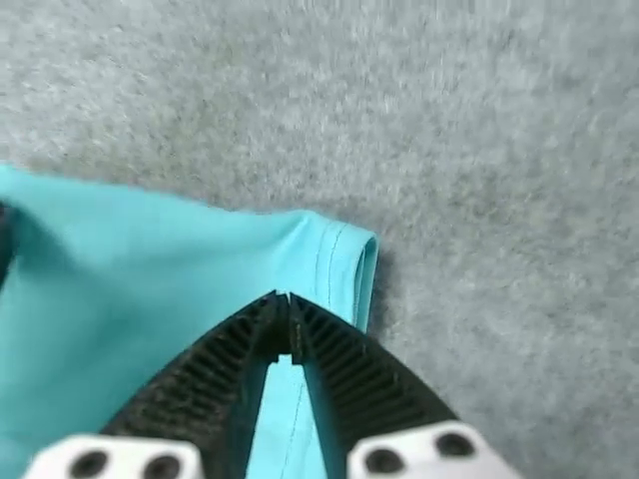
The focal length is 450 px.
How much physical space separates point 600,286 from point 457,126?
0.307 feet

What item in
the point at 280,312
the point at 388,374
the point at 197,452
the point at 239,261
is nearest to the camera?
the point at 197,452

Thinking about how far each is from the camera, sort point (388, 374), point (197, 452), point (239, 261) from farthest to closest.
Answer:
1. point (239, 261)
2. point (388, 374)
3. point (197, 452)

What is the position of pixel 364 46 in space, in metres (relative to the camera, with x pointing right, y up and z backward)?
(0.022, 0.081, -0.197)

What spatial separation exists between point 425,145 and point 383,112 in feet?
0.08

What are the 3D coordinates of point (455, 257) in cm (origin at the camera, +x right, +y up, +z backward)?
(6.2, -1.1, -19.9)

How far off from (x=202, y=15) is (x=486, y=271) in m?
0.17

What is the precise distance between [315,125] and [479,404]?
0.14 meters

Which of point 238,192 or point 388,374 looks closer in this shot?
point 388,374

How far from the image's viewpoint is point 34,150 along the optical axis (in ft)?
0.68

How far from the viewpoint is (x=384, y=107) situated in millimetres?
197

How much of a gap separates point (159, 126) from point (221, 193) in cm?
4.0

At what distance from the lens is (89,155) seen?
0.20 metres

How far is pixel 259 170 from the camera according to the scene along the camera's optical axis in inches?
7.92

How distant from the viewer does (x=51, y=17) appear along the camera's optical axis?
20.2cm

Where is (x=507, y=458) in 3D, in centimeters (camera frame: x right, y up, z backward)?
(8.7, -10.1, -20.4)

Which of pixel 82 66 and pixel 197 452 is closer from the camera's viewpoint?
pixel 197 452

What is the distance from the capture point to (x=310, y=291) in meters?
0.18

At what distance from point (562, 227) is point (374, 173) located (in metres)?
0.08

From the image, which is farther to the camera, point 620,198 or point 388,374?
point 620,198

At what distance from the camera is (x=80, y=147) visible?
0.672ft

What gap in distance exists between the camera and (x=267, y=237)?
18.6 centimetres

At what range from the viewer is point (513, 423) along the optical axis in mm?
203
